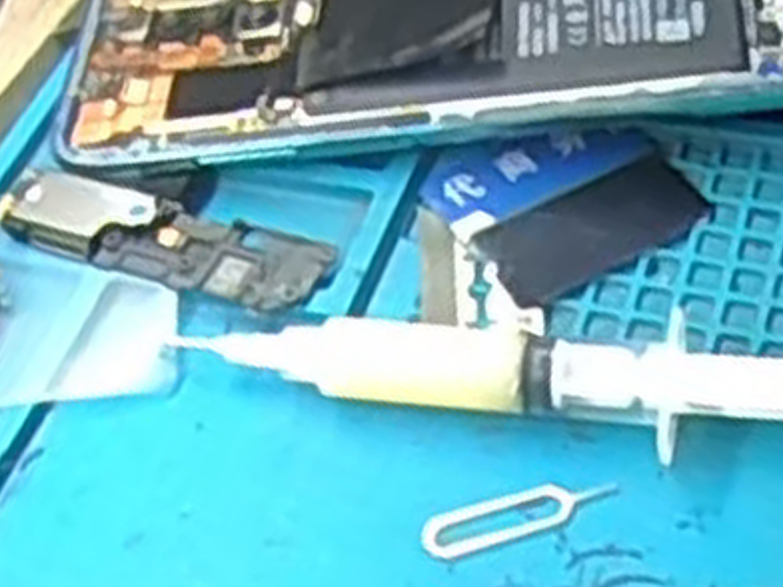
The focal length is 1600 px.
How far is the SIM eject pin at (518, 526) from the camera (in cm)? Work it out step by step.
Endpoints: (420, 545), (617, 488)
Actual size ≈ 3.4 cm
Size in pixels = √((617 − 420)² + (545 − 488)²) = 205 px
Distance = focal length × actual size ÷ size in pixels = 1600 × 3.4 ÷ 205 = 26.5 cm
